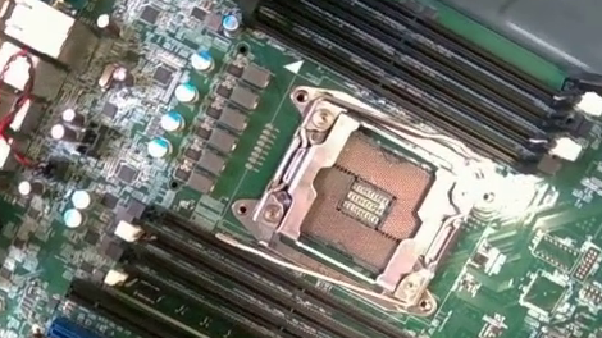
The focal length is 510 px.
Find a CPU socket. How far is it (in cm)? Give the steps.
Position in the image: (369, 196)
Opposite edges: (283, 159), (455, 236)
Size in the image = √((455 - 283)² + (236 - 159)²) = 188 px
Physical size ≈ 8.3 cm
Depth = focal length × physical size / size in the image = 510 × 8.3 / 188 = 22.5 cm
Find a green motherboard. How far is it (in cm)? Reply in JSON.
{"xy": [541, 277], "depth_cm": 22.6}
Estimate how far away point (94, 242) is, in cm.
23.2
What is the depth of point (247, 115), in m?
0.222
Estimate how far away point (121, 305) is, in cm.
22.8
